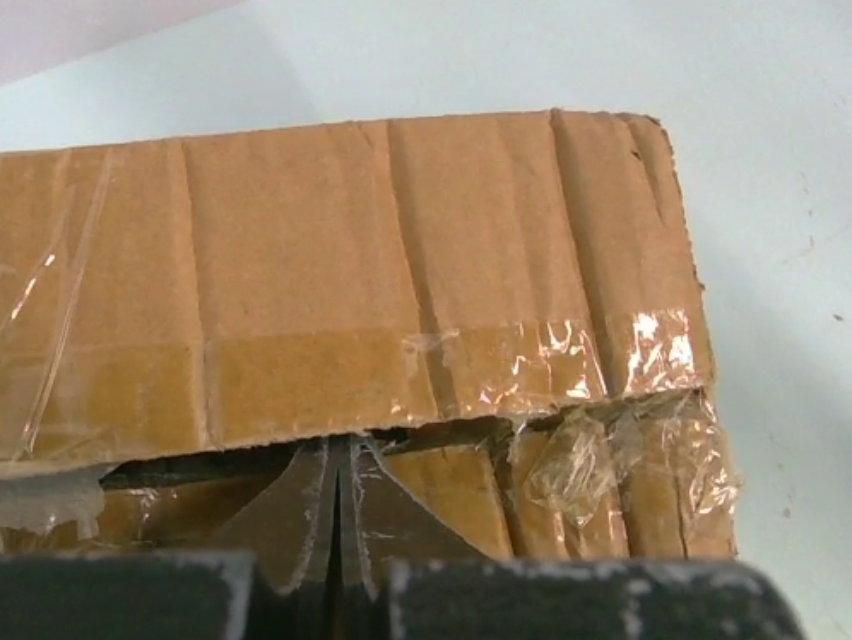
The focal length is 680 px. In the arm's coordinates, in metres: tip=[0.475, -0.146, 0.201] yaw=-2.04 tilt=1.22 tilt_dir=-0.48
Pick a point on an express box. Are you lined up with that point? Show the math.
Express box: pixel (310, 250)
Going straight down, the gripper lands at: (331, 429)
Offset right in the image ≈ -0.004 m
Offset up in the image ≈ 0.028 m
Image right, in the arm's axes = (cos(yaw), sin(yaw)) = (cos(-2.04), sin(-2.04)) = (-0.452, -0.892)
Image up, in the arm's axes = (-sin(yaw), cos(yaw)) = (0.892, -0.452)
Move = offset right × image right + offset up × image up = -0.004 × (-0.452, -0.892) + 0.028 × (0.892, -0.452) = (0.027, -0.009) m
New position = tip + move = (0.475, -0.146) + (0.027, -0.009) = (0.502, -0.155) m
Distance to move = √(0.027² + (-0.009)²) = 0.028 m
Lined up (within 0.02 m)? 0.028 ≥ 0.02, so no
